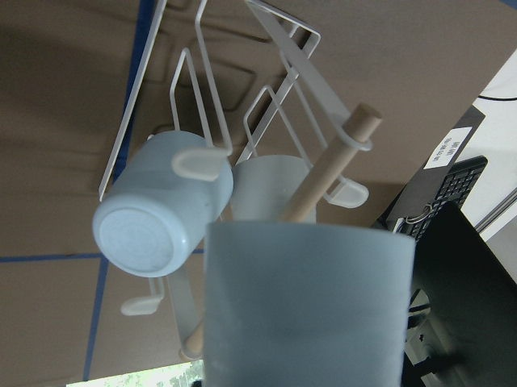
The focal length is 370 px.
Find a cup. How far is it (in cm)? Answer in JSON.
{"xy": [308, 300], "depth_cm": 10.2}
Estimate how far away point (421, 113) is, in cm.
44.7
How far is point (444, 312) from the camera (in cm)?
60.5
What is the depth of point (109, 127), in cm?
32.8
